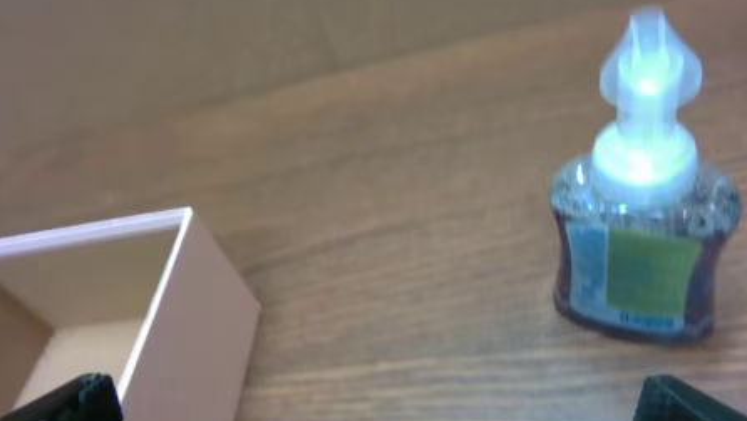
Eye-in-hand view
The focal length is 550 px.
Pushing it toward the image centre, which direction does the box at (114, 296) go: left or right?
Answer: right
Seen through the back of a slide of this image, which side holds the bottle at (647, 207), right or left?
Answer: left
